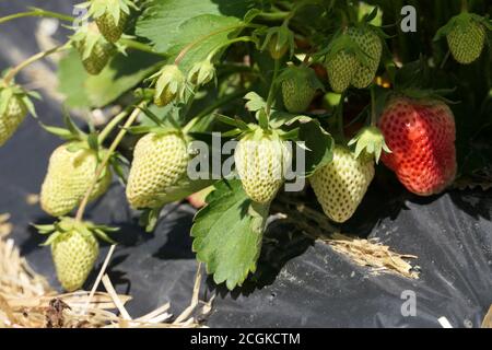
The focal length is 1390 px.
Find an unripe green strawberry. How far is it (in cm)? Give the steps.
Location: (74, 248)
Opposite edges: (69, 291), (78, 220)
Apparent size = √((78 − 69)² + (291 − 220)²) = 72 px
True size ≈ 3.2 cm
Depth = focal length × true size ÷ apparent size = 1390 × 3.2 ÷ 72 = 61.8 cm
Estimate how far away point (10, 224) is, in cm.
71.4
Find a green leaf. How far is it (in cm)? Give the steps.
Location: (230, 233)
Opposite edges: (227, 288), (232, 181)
Apparent size = √((232 − 227)² + (288 − 181)²) = 107 px
True size ≈ 4.6 cm
Depth = focal length × true size ÷ apparent size = 1390 × 4.6 ÷ 107 = 59.8 cm
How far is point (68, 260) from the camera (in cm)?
61.8
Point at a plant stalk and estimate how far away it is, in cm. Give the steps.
Location: (272, 88)
Opposite edges: (267, 116), (278, 59)
Apparent size = √((278 − 267)² + (116 − 59)²) = 58 px
True size ≈ 2.4 cm
Depth = focal length × true size ÷ apparent size = 1390 × 2.4 ÷ 58 = 57.5 cm
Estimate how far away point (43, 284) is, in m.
0.66
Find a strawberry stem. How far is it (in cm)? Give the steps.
Location: (107, 160)
Opposite edges: (75, 219), (141, 102)
Apparent size = √((141 − 75)² + (219 − 102)²) = 134 px
True size ≈ 6.1 cm
Depth = focal length × true size ÷ apparent size = 1390 × 6.1 ÷ 134 = 63.3 cm
